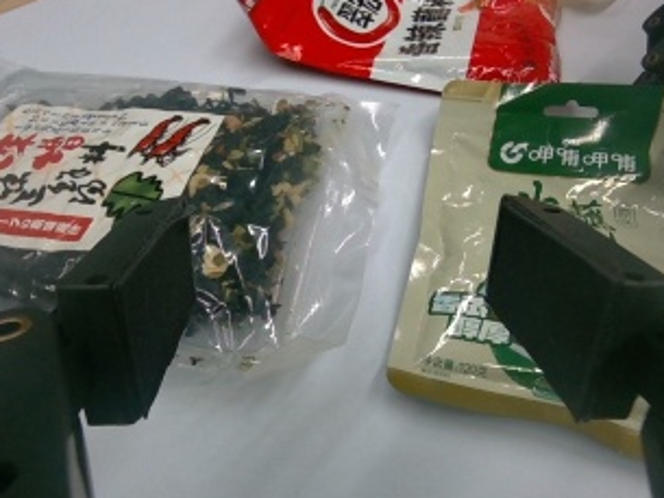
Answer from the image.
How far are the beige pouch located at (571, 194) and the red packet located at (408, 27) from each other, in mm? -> 176 millimeters.
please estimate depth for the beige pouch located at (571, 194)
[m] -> 0.239 meters.
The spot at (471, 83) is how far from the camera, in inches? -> 10.7 inches.
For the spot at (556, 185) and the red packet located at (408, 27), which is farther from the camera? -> The red packet located at (408, 27).
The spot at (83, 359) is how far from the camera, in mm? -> 74 millimeters.
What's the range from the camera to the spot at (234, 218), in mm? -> 200 millimeters.
